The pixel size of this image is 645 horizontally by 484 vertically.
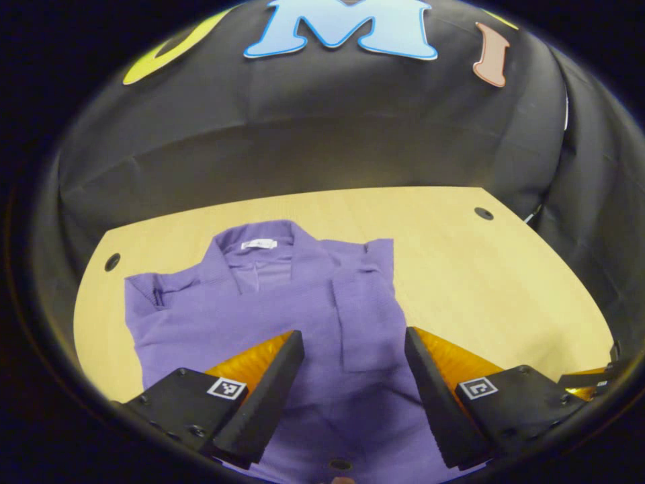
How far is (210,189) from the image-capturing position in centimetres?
44.5

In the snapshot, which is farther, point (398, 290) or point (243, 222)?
point (243, 222)

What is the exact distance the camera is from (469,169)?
1.514 ft

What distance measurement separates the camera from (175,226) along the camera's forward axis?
16.40 inches

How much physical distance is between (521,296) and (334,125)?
19.94 inches

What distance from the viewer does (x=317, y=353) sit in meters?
0.177

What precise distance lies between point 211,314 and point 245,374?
155 mm

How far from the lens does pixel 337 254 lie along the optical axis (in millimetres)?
306

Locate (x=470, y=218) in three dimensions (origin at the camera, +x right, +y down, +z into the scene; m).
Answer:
(0.336, -0.066, 0.404)

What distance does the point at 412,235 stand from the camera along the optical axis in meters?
0.363

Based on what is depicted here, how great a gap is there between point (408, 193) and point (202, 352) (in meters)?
0.534

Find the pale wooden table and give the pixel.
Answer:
(463, 268)

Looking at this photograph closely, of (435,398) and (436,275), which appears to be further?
(436,275)

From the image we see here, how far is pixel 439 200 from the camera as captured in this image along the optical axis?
0.462 meters

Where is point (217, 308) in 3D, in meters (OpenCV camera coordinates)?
(-0.127, 0.086, 0.221)

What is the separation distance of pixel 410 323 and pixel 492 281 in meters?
0.177

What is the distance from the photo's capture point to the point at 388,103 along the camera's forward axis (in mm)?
342

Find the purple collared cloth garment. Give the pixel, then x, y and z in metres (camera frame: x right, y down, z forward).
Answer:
[274, 316], at (-0.054, 0.089, 0.214)
